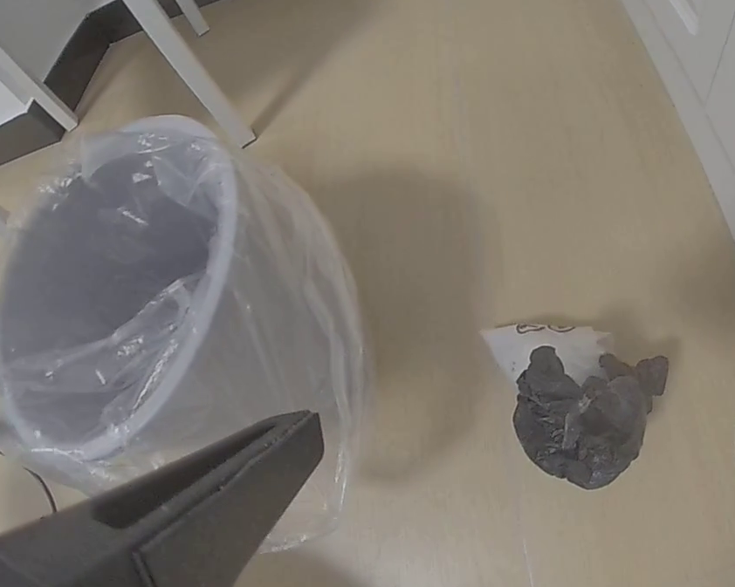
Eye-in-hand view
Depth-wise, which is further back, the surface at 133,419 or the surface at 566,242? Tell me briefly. That's the surface at 566,242.
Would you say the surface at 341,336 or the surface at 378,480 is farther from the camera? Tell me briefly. The surface at 378,480 sits farther back.
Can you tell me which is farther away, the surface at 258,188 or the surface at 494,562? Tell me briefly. The surface at 494,562 is more distant.
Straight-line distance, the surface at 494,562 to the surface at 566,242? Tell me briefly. Best guess: 12.0 in.
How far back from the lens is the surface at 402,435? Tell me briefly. About 16.7 in.
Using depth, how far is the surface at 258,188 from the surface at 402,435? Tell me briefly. It comes to 10.2 in.
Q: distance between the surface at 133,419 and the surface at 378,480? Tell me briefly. Around 9.8 in, point to point.
